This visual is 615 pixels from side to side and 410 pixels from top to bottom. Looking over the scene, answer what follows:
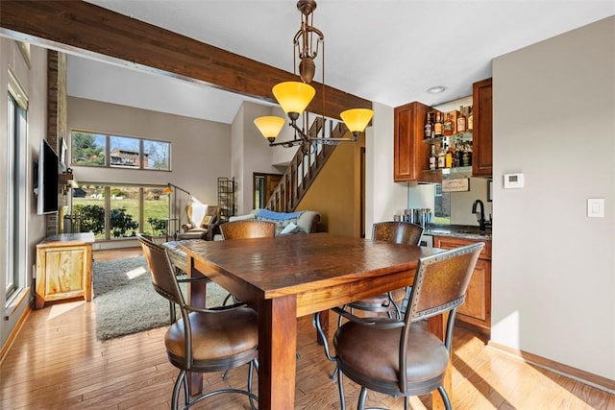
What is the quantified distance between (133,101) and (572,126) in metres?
8.92

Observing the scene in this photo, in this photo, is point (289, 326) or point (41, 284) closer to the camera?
point (289, 326)

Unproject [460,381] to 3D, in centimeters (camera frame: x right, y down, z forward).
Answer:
(103, 119, 189)

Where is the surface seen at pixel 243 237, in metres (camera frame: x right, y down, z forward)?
(-0.58, 0.29, 2.54)

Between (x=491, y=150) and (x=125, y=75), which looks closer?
(x=491, y=150)

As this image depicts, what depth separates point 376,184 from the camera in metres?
3.46

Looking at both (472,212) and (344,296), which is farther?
(472,212)

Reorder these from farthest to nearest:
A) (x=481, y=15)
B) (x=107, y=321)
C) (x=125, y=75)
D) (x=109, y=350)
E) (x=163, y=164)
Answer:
(x=163, y=164) → (x=125, y=75) → (x=107, y=321) → (x=109, y=350) → (x=481, y=15)

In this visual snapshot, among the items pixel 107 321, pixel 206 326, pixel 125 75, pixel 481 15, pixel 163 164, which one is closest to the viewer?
pixel 206 326

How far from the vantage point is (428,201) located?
3.54m

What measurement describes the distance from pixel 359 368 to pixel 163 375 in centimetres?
156

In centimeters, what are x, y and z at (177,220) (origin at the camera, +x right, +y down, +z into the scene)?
(-385, 45, 832)

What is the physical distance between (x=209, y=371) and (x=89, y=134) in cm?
834

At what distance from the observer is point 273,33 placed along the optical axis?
2.07 m

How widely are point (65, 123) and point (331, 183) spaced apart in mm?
6098

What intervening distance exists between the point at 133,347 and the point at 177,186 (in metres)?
6.64

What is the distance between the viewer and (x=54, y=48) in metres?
1.78

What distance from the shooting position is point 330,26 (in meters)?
2.01

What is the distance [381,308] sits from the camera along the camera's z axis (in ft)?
5.89

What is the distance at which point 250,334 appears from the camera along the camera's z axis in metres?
1.30

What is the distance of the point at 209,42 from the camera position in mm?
2197

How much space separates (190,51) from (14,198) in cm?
238

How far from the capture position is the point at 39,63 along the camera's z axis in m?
3.51
